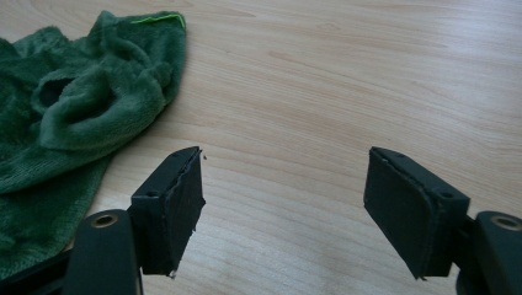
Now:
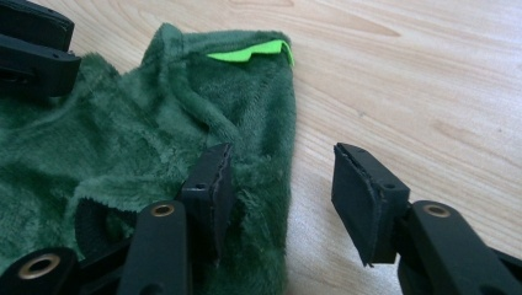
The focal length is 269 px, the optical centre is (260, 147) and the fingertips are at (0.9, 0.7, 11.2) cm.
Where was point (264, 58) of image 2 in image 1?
[164, 21]
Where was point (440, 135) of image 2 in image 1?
[271, 57]
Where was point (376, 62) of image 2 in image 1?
[239, 28]
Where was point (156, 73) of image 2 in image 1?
[98, 38]
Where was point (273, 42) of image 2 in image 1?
[172, 15]
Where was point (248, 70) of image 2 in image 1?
[153, 26]
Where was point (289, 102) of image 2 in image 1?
[180, 43]
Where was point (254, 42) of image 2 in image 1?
[159, 15]
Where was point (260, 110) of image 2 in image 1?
[161, 45]
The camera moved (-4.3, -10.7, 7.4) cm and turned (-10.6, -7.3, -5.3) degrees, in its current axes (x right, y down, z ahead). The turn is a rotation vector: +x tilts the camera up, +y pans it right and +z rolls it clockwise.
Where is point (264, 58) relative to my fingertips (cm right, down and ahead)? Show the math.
Match in image 1: (164, 21)
Lens distortion: small
Without the rotation = (164, 21) rotated by (10.6, 7.3, 5.3) degrees = (208, -48)
Disparity in y = -48 - 58 = -106 px
Pixels from centre = -48 - 147 = -195 px
Depth = (focal length * move down - pixels from centre * move ahead) / disparity = (269 * (-10.7) - (-195) * 7.4) / (-106) = (-2878.3 - (-1443)) / (-106) = -1435.3 / (-106) = 13.5 cm
Right of the camera = (x - centre x) * depth / focal length = (264 - 260) * 13.5 / 269 = 0.2 cm
Down from the camera = (y - centre y) * depth / focal length = (58 - 147) * 13.5 / 269 = -4.5 cm
From the fingertips = (right, down, depth) - fingertips = (0.2, -4.5, 13.5) - (0.9, 0.7, 11.2) = (-0.7, -5.2, 2.3) cm
If I closed now, would that point be between the fingertips? no
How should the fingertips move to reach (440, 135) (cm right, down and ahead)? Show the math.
Match in image 1: (271, 57)
Lens distortion: small
Without the rotation = (271, 57) rotated by (10.6, 7.3, 5.3) degrees = (320, -1)
Disparity in y = -1 - 135 = -136 px
Pixels from centre = -1 - 147 = -148 px
Depth = (focal length * move down - pixels from centre * move ahead) / disparity = (269 * (-10.7) - (-148) * 7.4) / (-136) = (-2878.3 - (-1095.2)) / (-136) = -1783.1 / (-136) = 13.1 cm
Right of the camera = (x - centre x) * depth / focal length = (440 - 260) * 13.1 / 269 = 8.8 cm
Down from the camera = (y - centre y) * depth / focal length = (135 - 147) * 13.1 / 269 = -0.6 cm
From the fingertips = (right, down, depth) - fingertips = (8.8, -0.6, 13.1) - (0.9, 0.7, 11.2) = (7.9, -1.3, 1.9) cm
If I closed now, would that point be between the fingertips? no
